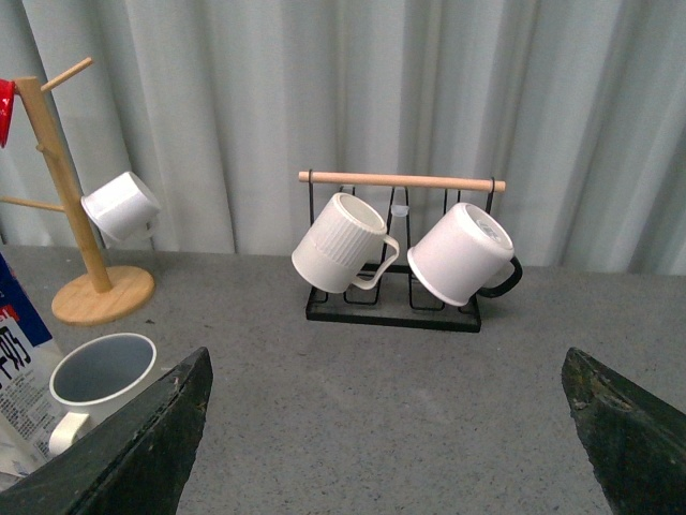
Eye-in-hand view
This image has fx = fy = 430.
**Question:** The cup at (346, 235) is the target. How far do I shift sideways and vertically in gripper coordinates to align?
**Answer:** The gripper should go 0.2 inches left and 5.6 inches down.

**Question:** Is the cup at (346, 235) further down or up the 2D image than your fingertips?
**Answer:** The cup at (346, 235) is further up in the 2D image.

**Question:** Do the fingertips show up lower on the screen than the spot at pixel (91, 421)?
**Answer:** No.

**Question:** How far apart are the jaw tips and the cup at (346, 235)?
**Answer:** I estimate 14.9 inches.

